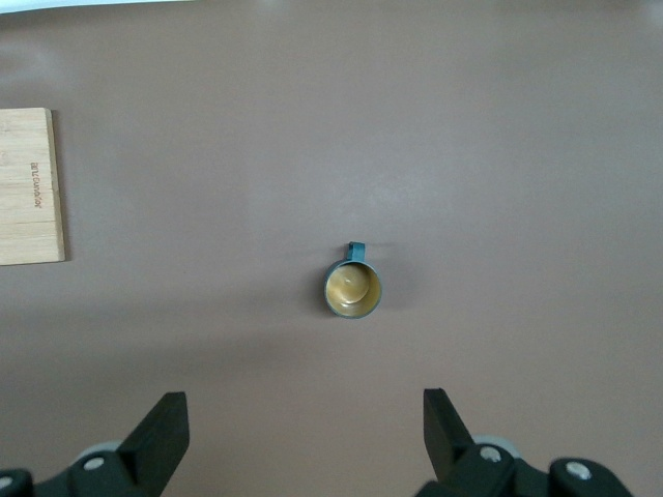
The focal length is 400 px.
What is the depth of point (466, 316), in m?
0.67
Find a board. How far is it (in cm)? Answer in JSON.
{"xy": [31, 220], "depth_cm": 61.4}
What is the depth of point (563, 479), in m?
0.09
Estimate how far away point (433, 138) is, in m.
0.65
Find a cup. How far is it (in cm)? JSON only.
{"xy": [353, 287], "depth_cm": 64.6}
